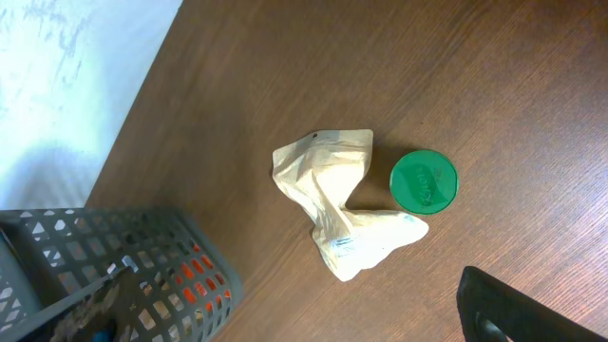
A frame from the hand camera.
[request] Which of these is closer to the viewer: the spot at (x=309, y=248) or the spot at (x=391, y=248)?
[reply] the spot at (x=391, y=248)
[request] Need depth of the spot at (x=402, y=233) from the camera. Report lengths in m.
[reply] approximately 0.363 m
[request] Say how far the spot at (x=378, y=195) is from the spot at (x=309, y=248). Report lengths in m.
[reply] approximately 0.130 m
[request] What's the distance from my viewpoint to the spot at (x=34, y=75)? Report lengths in m.
[reply] approximately 0.449 m
[request] Where along the depth axis is the spot at (x=299, y=271), counting from the camera? Report lengths in m.
[reply] approximately 0.462 m
[request] Tell me how far into the scene the spot at (x=378, y=195) sits, measured from the camera. Report lengths in m.
[reply] approximately 0.410 m
[request] Please report the distance between the lens and the spot at (x=295, y=56). Report lengths in m.
[reply] approximately 0.450 m
[request] In the actual world, the spot at (x=34, y=75) is how far from the spot at (x=391, y=248)? Report lengths in m.
[reply] approximately 0.561 m
